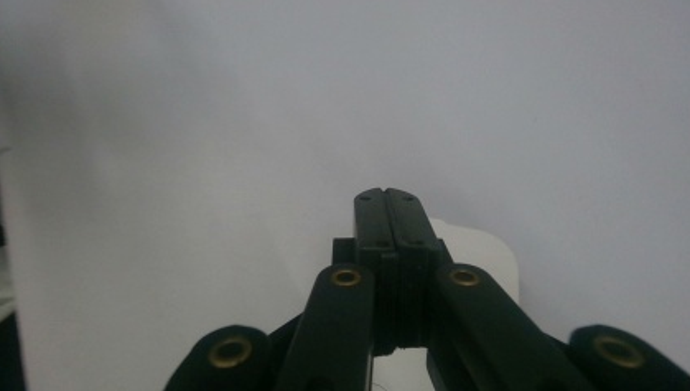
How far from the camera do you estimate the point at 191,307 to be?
0.560ft

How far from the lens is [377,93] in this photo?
232 millimetres

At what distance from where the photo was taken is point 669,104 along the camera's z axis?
0.228 meters

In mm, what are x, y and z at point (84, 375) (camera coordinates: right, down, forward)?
(-115, 80, 157)

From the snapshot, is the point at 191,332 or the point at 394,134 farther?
the point at 394,134

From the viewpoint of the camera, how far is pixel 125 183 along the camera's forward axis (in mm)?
201

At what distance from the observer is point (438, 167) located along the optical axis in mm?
206

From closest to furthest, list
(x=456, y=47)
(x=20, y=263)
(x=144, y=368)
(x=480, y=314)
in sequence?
(x=480, y=314), (x=144, y=368), (x=20, y=263), (x=456, y=47)

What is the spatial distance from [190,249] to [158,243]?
0.018 m

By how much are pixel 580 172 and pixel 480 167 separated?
58 mm

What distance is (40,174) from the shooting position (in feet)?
0.671

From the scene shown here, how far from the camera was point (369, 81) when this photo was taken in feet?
0.777

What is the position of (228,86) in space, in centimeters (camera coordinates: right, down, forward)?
(-7.7, -7.1, 23.5)

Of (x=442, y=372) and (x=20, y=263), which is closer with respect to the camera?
(x=442, y=372)

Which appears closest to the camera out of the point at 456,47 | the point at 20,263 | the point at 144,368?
the point at 144,368

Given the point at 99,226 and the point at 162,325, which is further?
the point at 99,226

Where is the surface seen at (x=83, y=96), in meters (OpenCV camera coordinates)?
(-0.170, -0.064, 0.231)

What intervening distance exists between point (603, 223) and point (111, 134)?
0.287m

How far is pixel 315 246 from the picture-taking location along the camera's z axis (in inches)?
7.26

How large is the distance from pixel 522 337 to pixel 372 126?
0.178m

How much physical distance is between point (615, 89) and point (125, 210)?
0.310 meters

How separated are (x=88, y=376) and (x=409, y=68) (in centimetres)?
24.4

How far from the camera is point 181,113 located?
225 millimetres
